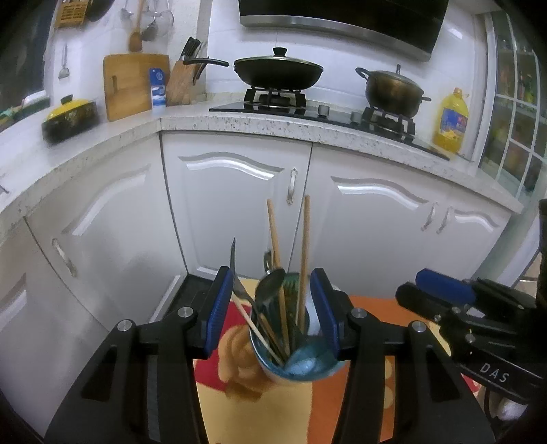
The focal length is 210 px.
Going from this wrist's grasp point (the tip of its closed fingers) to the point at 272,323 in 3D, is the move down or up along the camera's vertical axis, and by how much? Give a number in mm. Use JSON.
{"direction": "down", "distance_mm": 85}

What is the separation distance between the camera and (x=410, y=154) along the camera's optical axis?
42.2 cm

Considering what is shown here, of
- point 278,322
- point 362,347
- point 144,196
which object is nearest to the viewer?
point 362,347

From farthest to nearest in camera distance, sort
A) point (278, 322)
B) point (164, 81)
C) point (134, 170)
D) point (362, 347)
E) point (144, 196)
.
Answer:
point (164, 81) → point (144, 196) → point (134, 170) → point (278, 322) → point (362, 347)

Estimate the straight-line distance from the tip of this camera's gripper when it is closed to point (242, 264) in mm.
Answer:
698

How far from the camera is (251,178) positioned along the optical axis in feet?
1.900

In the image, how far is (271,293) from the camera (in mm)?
219

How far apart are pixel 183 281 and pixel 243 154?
68.1 centimetres

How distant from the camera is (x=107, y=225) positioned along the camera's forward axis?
0.407m

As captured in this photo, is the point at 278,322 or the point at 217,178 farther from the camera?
the point at 217,178

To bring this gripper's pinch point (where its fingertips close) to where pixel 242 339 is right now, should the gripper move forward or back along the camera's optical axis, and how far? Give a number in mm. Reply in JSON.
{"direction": "forward", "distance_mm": 171}

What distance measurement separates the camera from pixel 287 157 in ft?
1.718

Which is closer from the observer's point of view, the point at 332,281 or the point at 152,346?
the point at 152,346

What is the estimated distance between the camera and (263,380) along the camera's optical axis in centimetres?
24.7

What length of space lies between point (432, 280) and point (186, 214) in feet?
2.401

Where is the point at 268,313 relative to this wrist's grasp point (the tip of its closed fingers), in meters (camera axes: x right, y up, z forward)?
(-0.003, -0.069, 0.098)

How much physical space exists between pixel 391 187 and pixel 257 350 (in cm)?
52.8

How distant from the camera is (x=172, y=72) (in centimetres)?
67.7

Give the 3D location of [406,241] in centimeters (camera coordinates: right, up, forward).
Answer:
(45.2, -5.9, 59.5)

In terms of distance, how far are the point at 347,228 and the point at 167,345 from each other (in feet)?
2.031

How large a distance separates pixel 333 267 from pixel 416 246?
31.6 centimetres

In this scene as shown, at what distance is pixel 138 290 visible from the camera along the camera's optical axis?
566 millimetres

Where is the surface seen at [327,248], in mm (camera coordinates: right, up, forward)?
(189, -83, 677)

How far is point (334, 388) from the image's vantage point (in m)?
0.236

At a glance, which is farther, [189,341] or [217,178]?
[217,178]

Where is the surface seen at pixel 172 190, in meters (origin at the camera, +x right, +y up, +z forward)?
(-0.334, 0.112, 0.659)

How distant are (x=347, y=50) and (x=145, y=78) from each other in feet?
3.028
